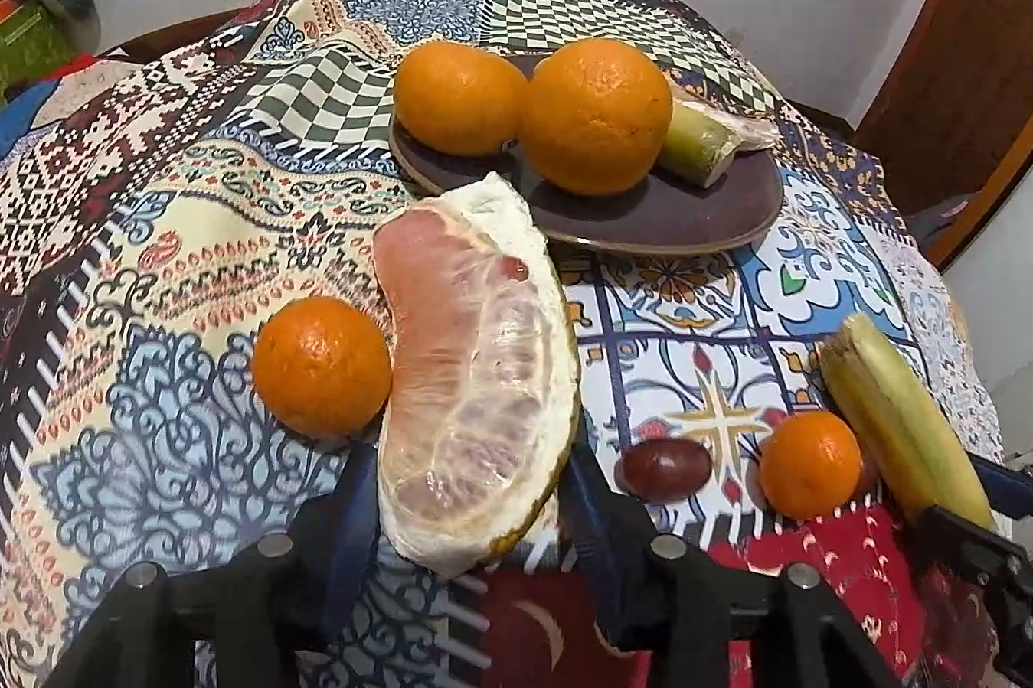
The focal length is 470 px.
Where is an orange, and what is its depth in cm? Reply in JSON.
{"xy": [321, 367], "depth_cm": 10.5}
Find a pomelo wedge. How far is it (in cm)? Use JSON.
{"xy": [479, 419], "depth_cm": 11.3}
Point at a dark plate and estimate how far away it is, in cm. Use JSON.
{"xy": [662, 216], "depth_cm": 18.3}
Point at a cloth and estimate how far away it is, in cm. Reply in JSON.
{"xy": [80, 426], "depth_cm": 10.0}
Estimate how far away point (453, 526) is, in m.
0.103
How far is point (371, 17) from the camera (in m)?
0.294
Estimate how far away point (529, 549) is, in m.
0.112
